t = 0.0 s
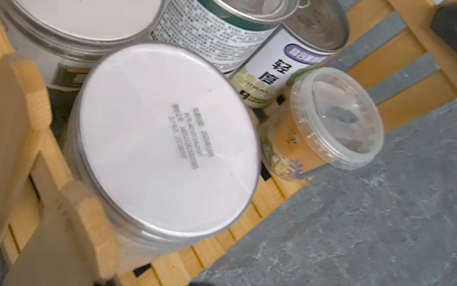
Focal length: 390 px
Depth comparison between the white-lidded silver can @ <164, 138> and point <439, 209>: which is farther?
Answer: point <439, 209>
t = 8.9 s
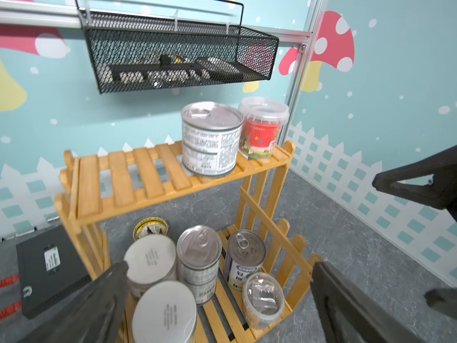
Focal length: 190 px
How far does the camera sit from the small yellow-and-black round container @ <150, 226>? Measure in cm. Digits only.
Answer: 48.3
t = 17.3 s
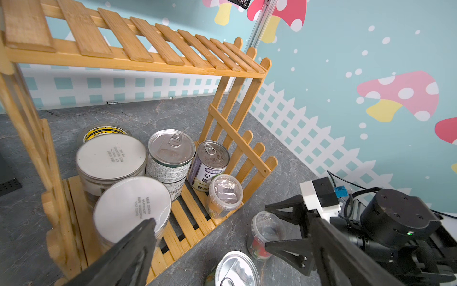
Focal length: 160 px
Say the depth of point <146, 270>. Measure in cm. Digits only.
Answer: 9.5
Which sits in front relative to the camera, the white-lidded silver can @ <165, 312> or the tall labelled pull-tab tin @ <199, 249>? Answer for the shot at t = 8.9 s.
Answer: white-lidded silver can
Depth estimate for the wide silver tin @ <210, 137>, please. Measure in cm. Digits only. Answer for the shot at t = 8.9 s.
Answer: 20.2
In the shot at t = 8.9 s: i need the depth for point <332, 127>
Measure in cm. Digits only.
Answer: 70.1
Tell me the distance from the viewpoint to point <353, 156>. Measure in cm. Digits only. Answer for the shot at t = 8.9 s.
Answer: 66.9
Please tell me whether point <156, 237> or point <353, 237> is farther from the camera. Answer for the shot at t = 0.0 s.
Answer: point <353, 237>
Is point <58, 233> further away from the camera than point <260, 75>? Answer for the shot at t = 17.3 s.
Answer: no
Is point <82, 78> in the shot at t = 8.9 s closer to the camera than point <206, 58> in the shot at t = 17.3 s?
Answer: no
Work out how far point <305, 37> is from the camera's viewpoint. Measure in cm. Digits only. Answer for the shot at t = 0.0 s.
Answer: 27.3
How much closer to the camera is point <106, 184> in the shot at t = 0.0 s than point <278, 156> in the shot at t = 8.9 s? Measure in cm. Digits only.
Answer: 17.3
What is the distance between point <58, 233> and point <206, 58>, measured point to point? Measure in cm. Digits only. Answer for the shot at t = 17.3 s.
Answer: 21.6
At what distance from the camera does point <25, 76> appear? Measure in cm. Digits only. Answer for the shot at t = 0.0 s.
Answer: 9.0
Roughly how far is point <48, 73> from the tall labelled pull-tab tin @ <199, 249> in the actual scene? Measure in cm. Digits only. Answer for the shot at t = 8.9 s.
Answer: 43.2
